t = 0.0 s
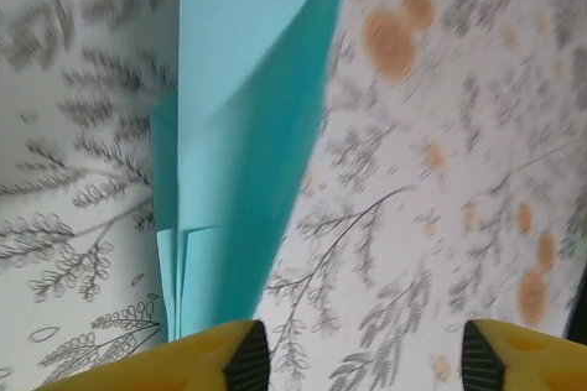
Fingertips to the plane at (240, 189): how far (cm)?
~10.2 cm

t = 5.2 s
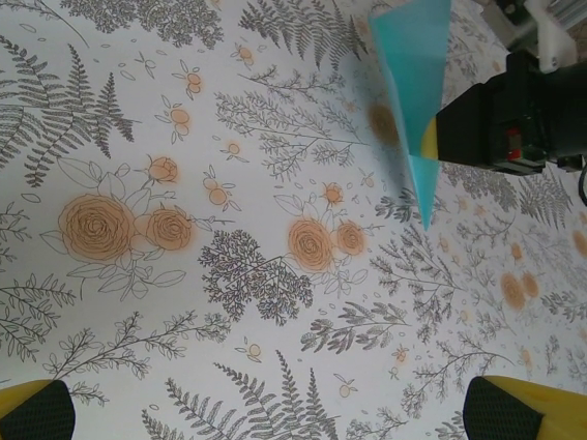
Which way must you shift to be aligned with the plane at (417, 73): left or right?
right

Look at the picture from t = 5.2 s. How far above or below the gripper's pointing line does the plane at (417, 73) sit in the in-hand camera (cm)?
up: 5.8 cm

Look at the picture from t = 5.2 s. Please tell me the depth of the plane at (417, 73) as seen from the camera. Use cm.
~33.6 cm

